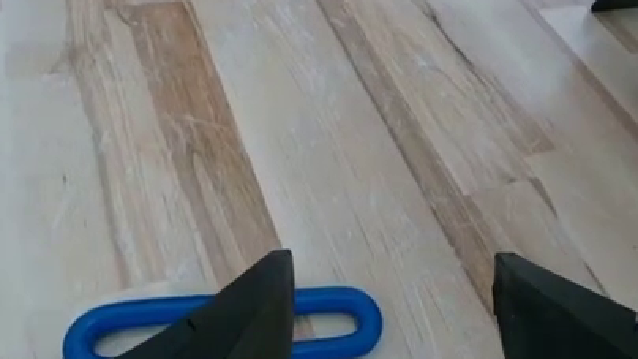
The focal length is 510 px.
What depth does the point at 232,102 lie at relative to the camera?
0.242 metres

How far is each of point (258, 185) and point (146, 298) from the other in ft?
0.207

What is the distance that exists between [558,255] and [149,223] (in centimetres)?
17.2

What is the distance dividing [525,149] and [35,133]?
0.735 ft

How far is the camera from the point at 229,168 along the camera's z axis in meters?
0.219

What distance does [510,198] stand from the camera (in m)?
0.232

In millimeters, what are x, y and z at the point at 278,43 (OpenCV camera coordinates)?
(-21, -72, 272)

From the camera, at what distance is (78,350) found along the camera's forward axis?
161 mm

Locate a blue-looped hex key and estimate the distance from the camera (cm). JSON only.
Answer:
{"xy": [338, 351], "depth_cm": 17.2}

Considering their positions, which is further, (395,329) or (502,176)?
(502,176)

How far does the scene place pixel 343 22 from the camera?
0.955 ft

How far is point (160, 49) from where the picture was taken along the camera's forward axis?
0.256 metres

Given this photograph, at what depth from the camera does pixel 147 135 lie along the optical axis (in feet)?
0.732

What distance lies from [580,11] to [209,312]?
1.173 feet

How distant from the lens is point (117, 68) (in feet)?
0.799

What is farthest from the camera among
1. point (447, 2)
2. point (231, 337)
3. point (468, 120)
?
point (447, 2)

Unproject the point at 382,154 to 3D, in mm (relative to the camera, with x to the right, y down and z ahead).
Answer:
(30, -12, 237)

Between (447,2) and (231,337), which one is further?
(447,2)
